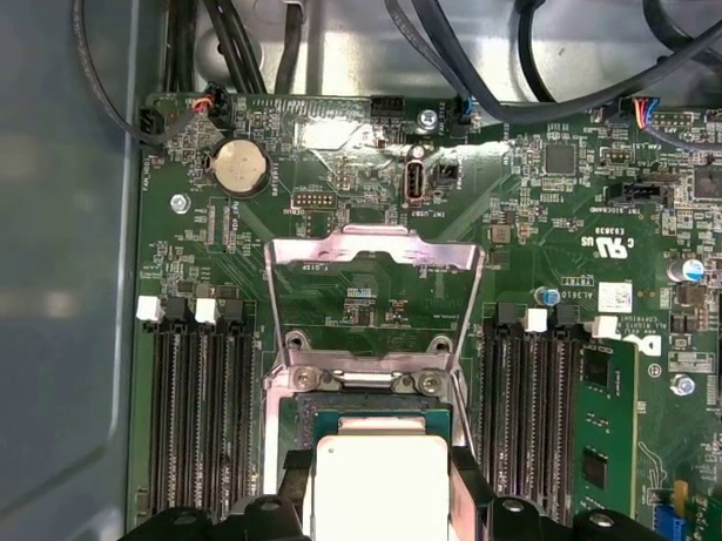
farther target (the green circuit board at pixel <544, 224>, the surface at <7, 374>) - the green circuit board at pixel <544, 224>
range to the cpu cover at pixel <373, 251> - 0.18 m
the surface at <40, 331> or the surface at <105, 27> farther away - the surface at <105, 27>
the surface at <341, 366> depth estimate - 0.17 m
